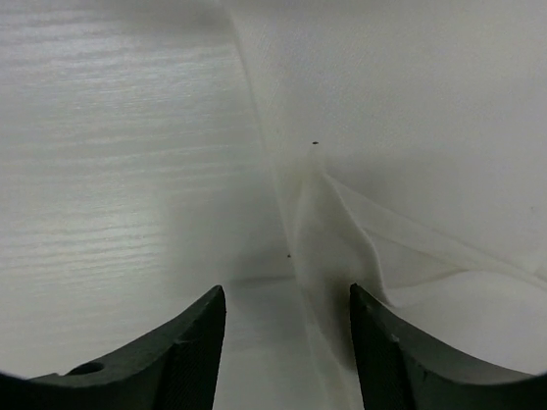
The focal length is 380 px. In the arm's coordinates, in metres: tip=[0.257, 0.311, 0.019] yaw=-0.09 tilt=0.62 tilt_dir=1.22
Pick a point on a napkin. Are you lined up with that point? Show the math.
Napkin: at (449, 148)
Spot straight below the gripper: (281, 281)
Gap right in the image ≈ 0.068 m
Gap up in the image ≈ 0.052 m
Image right, in the arm's axes = (cos(yaw), sin(yaw)) = (cos(-0.09), sin(-0.09)) = (0.996, -0.090)
Image up, in the arm's axes = (-sin(yaw), cos(yaw)) = (0.090, 0.996)
Move = gap right × image right + gap up × image up = 0.068 × (0.996, -0.090) + 0.052 × (0.090, 0.996) = (0.072, 0.046) m
Target = tip + move = (0.257, 0.311) + (0.072, 0.046) = (0.329, 0.357) m
Distance to move = √(0.072² + 0.046²) = 0.085 m
Lined up (within 0.02 m)? 0.085 ≥ 0.02, so no
